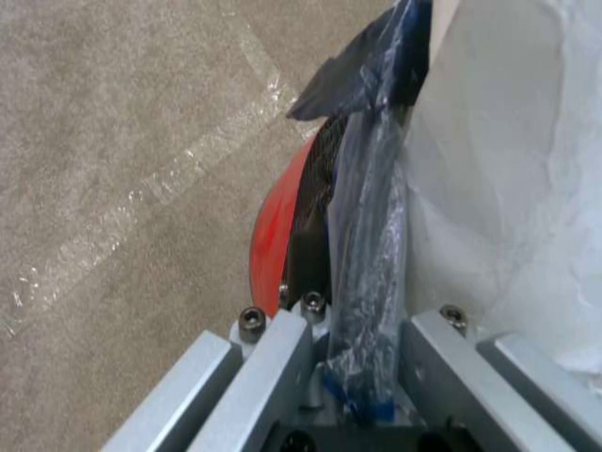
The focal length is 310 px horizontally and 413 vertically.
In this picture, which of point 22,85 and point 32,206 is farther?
point 22,85

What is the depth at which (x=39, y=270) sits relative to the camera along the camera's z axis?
14.57 inches

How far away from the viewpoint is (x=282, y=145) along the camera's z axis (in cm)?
55.1

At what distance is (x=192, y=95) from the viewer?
51.4 centimetres

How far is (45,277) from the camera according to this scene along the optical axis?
0.370 metres

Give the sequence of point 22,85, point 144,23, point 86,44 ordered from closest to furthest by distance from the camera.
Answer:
point 22,85
point 86,44
point 144,23

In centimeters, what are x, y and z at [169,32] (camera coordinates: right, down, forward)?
(-23.0, -25.4, 54.3)

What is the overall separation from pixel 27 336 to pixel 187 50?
0.396 meters

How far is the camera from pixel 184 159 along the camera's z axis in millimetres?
474

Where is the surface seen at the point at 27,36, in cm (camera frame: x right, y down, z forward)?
(-40.7, -21.1, 46.0)

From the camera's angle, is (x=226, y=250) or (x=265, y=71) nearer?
(x=226, y=250)

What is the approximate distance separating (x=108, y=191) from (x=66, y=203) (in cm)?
4.9

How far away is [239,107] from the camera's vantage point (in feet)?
1.786

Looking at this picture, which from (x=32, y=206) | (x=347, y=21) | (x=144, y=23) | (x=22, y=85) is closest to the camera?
(x=32, y=206)

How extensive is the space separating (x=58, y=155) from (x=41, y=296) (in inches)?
5.76

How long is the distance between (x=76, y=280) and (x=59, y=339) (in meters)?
0.053

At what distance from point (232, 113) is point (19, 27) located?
0.322 m

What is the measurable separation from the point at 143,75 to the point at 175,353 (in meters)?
0.336

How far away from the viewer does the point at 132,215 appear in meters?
0.424

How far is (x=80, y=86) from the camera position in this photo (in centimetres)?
45.7

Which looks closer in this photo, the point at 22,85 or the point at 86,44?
the point at 22,85

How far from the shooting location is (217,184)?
0.483 metres

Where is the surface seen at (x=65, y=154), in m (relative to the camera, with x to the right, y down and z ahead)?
(-0.320, -0.071, 0.419)
